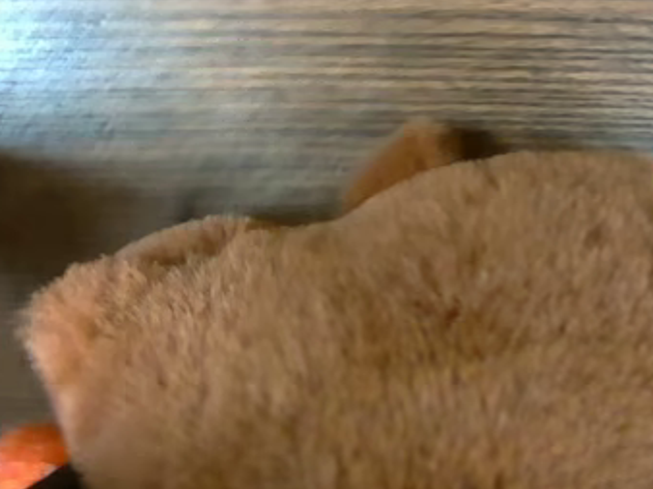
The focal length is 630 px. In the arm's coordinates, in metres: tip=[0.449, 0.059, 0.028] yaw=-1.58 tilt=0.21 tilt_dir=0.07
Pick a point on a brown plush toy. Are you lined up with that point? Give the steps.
Brown plush toy: at (456, 385)
Where the gripper would land: (401, 362)
Offset right in the image ≈ 0.008 m
Offset up in the image ≈ 0.023 m (measured parallel to the ground, though from here the point appears below the landing spot)
Image right, in the arm's axes = (cos(yaw), sin(yaw)) = (cos(-1.58), sin(-1.58)) = (-0.009, -1.000)
Image up, in the arm's axes = (-sin(yaw), cos(yaw)) = (1.000, -0.009)
Move = offset right · image right + offset up · image up = 0.008 · (-0.009, -1.000) + 0.023 · (1.000, -0.009) = (0.023, -0.008) m
Goal = tip + move = (0.449, 0.059) + (0.023, -0.008) = (0.472, 0.051) m
Distance to move = √(0.023² + (-0.008)²) = 0.024 m
Lined up (within 0.02 m)? 0.024 ≥ 0.02, so no
